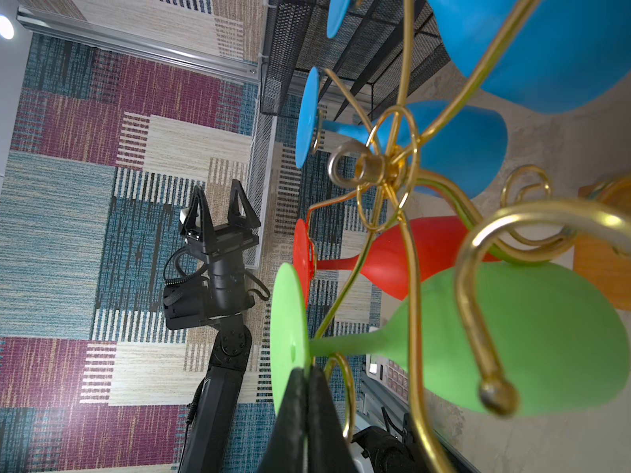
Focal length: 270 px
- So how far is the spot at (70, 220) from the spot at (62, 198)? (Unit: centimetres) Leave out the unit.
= 5.3
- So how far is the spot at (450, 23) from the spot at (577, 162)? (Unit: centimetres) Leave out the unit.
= 30.1
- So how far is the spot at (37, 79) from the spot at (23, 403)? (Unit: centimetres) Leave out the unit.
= 70.7
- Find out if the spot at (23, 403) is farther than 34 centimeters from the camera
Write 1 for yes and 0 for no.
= 1
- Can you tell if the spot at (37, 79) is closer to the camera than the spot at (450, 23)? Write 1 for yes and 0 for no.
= 0
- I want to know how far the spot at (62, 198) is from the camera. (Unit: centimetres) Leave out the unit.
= 61.2
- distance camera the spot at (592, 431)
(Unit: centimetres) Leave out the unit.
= 29.9
